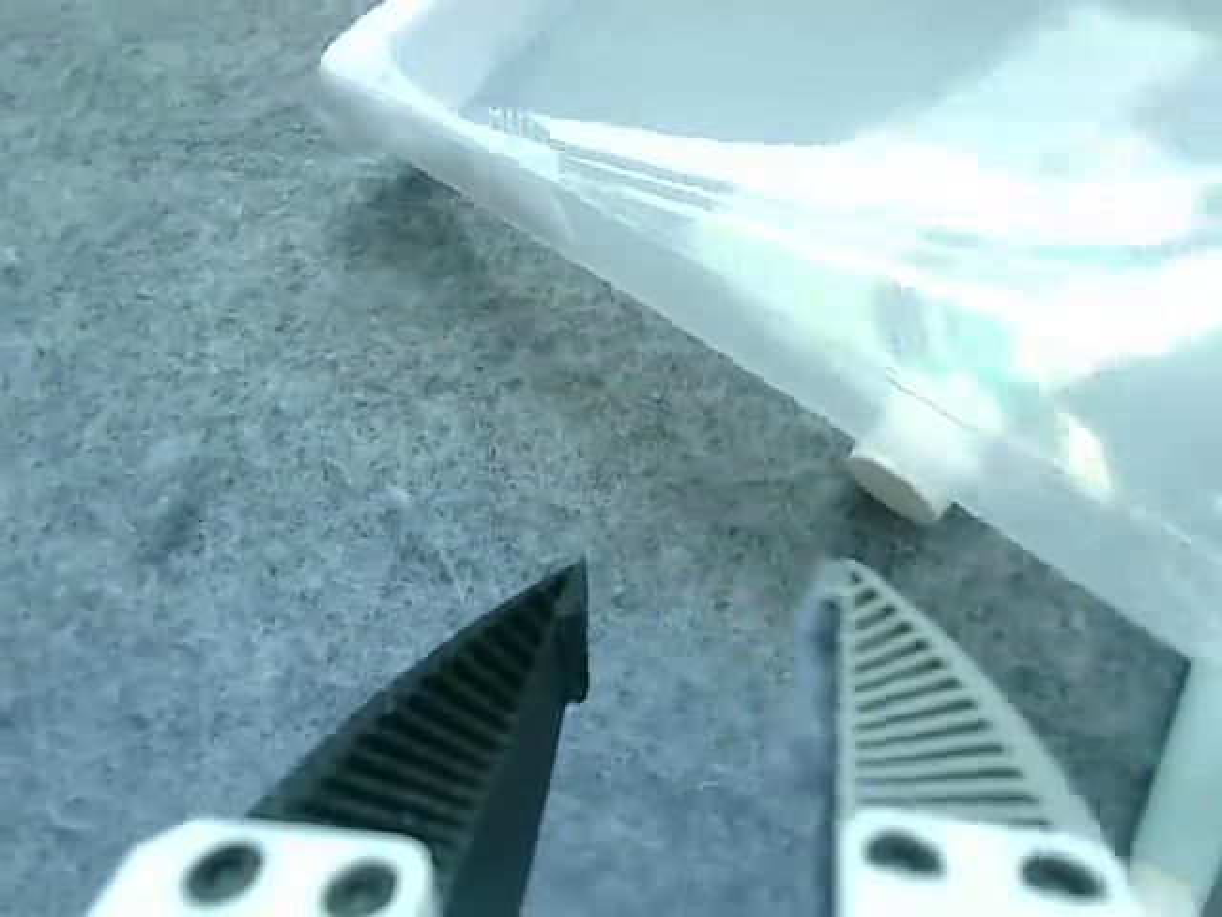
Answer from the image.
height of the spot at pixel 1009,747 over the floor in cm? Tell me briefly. It's 7.4cm up.
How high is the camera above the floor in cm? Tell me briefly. The camera is at 16.8cm.
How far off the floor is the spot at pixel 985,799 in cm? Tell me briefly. Its height is 7.9cm.
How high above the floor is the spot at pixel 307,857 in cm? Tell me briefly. Its height is 9.2cm.
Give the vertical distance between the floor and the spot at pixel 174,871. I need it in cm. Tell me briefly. It's 9.4cm up.
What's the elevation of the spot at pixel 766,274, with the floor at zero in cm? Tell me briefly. Its height is 0.0cm.
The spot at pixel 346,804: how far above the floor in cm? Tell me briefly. Its height is 8.2cm.
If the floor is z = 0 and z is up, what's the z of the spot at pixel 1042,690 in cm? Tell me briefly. It's 0.0cm up.
